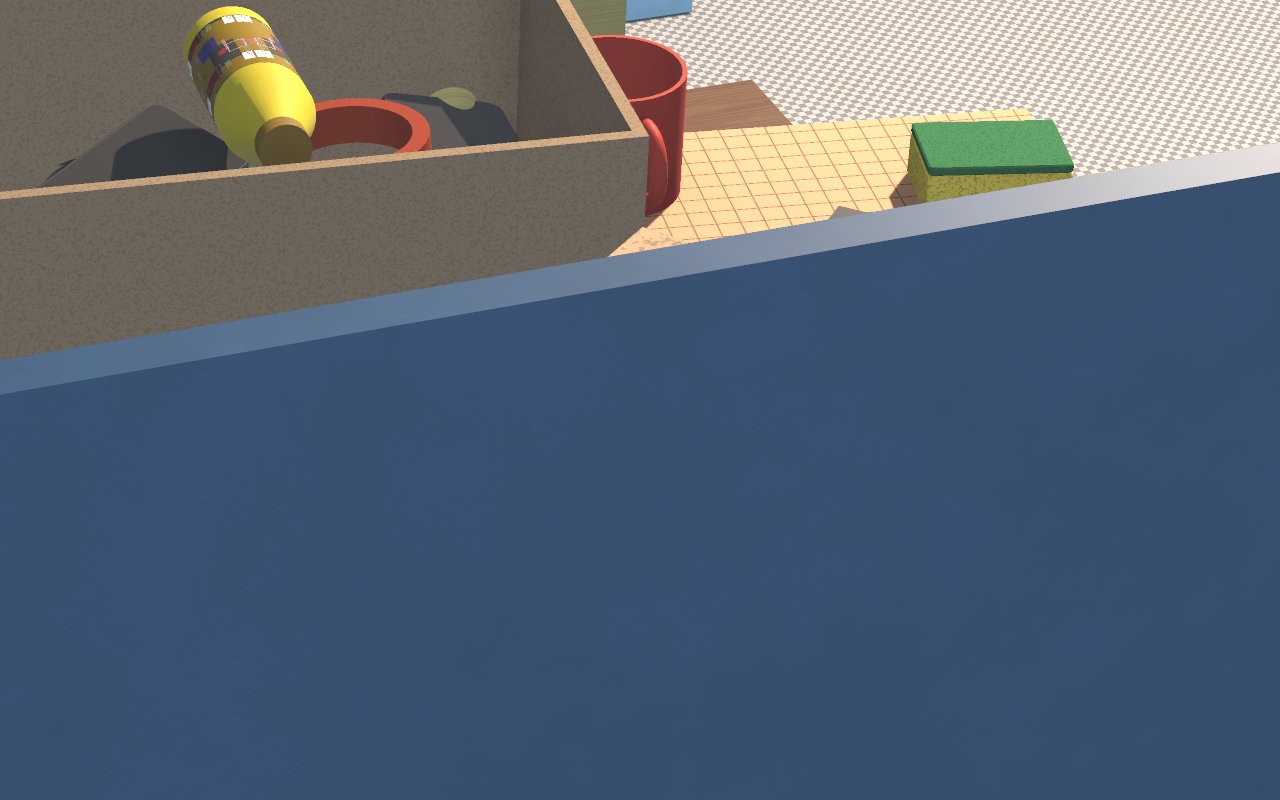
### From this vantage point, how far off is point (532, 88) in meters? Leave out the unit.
2.20

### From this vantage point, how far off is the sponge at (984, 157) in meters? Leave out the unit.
2.26

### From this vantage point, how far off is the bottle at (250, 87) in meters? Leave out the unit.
1.99

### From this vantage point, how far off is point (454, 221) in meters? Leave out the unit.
1.98

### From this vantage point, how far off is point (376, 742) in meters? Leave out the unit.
1.29

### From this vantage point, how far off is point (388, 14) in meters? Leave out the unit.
2.19

